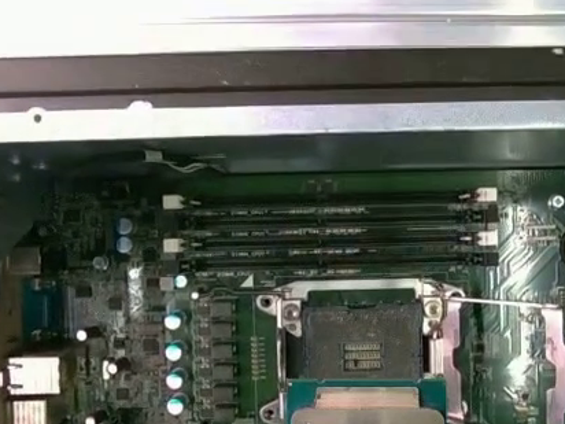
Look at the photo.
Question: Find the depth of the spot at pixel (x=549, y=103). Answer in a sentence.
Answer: The spot at pixel (x=549, y=103) appears at a camera distance of 11.7cm.

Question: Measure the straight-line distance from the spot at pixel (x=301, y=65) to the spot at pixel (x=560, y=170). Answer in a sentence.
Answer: The vector from the spot at pixel (x=301, y=65) to the spot at pixel (x=560, y=170) has a length of 19.5cm.

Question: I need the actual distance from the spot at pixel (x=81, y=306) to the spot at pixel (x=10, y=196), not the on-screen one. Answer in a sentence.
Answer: The actual distance between the spot at pixel (x=81, y=306) and the spot at pixel (x=10, y=196) is close to 8.2cm.

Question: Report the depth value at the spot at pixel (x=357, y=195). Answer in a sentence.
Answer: The spot at pixel (x=357, y=195) sits 26.6cm from the camera.

